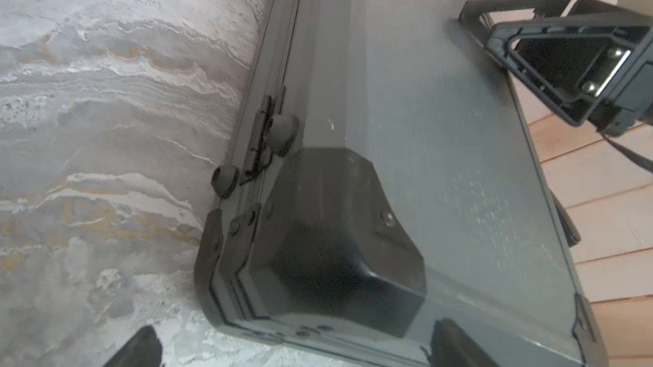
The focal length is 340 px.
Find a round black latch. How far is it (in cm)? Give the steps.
Pixel: (283, 123)
Opposite edges: (274, 153), (287, 114)
Size in the image = sqrt((287 - 274)^2 + (153 - 114)^2) = 41 px
Physical size ≈ 1.5 cm
Distance from the camera = focal length * physical size / size in the image = 340 * 1.5 / 41 = 12.4 cm
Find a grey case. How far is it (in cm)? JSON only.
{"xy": [384, 223], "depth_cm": 10.9}
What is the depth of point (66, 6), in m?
0.183
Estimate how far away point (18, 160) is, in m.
0.143
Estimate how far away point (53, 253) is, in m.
0.138
